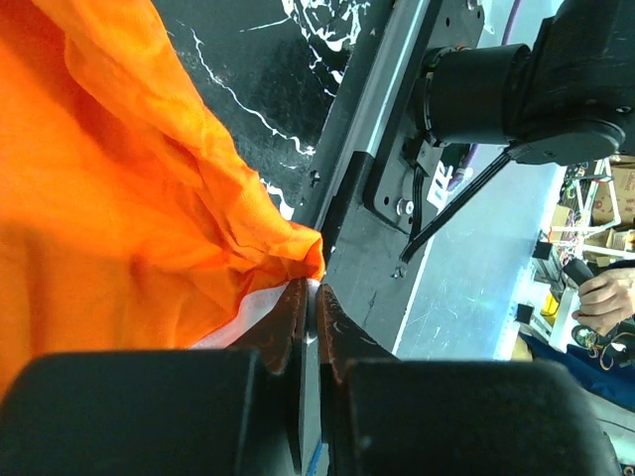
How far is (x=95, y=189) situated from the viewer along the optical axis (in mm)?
123

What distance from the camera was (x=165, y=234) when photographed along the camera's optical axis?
0.136 metres

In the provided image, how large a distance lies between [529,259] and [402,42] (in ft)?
1.647

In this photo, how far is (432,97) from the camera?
0.258 m

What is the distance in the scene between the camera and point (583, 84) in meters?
0.185

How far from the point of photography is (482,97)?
0.777ft

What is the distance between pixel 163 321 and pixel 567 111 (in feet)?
0.709

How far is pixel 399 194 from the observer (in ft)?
0.898

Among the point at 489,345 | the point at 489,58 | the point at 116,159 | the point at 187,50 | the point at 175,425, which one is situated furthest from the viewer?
the point at 489,345

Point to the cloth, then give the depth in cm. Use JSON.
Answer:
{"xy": [119, 217], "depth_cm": 12.8}

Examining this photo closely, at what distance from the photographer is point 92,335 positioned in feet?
0.413

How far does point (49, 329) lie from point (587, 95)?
0.247 meters

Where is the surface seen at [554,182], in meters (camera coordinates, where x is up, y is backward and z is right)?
(0.102, -0.665, 0.408)

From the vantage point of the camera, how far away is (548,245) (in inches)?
24.96

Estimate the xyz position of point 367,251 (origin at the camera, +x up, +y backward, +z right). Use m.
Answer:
(-0.007, -0.272, 0.034)

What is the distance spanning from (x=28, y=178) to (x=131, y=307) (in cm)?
5.1

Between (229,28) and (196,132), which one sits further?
(229,28)

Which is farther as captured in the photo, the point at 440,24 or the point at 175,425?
the point at 440,24
